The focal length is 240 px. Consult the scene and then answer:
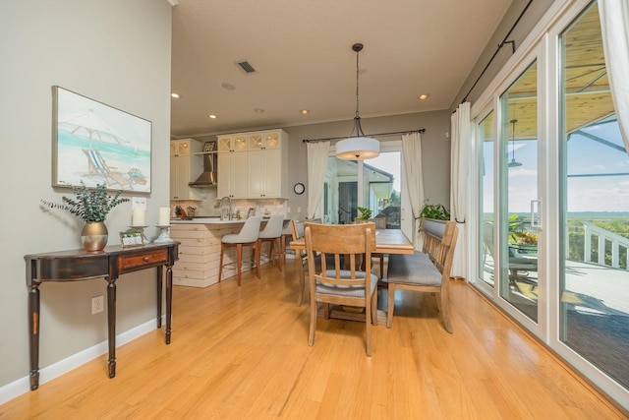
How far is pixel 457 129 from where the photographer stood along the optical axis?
346 cm

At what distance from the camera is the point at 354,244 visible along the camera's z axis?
1.61 meters

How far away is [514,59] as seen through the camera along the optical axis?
7.01 ft

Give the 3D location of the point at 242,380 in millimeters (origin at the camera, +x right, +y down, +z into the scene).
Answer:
(-421, 992, 1428)

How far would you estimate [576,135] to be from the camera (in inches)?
60.7

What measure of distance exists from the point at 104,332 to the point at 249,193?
147 inches

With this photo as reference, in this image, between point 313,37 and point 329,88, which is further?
point 329,88

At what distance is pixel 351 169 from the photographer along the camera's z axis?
501 centimetres

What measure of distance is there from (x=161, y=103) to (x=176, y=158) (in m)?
4.14

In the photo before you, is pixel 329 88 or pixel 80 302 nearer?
pixel 80 302

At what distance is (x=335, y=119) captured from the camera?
16.4 feet

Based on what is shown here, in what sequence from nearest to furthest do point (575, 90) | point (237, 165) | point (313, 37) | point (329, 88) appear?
point (575, 90)
point (313, 37)
point (329, 88)
point (237, 165)

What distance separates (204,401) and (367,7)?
315cm

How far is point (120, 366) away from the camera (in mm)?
1557

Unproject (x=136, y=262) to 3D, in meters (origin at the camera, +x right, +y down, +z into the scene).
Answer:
(-1.13, 0.33, 1.55)

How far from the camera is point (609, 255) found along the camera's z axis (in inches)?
51.6

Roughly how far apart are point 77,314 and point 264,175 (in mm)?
3836

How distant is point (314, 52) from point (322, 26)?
42 centimetres

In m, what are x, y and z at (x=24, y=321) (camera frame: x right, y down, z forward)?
(-1.56, 0.60, 1.32)

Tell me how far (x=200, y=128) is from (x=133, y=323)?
4699 mm

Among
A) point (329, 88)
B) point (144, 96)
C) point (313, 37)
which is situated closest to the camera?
point (144, 96)

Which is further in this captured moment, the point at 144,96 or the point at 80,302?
the point at 144,96

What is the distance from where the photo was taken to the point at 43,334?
1.40m
